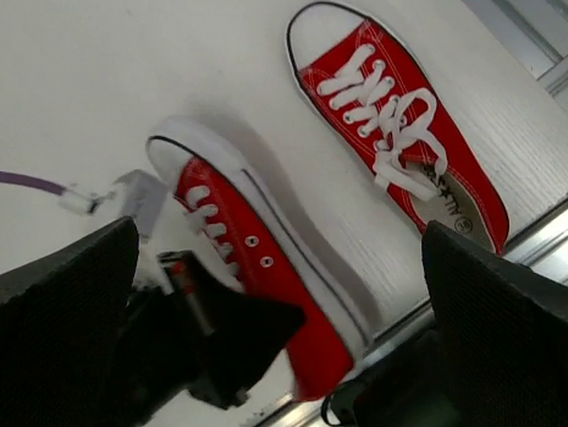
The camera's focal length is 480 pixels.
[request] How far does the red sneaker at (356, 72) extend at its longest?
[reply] 23.5 centimeters
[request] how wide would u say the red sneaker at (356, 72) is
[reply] 6.9 centimeters
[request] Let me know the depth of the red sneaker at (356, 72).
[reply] 36.8 centimeters
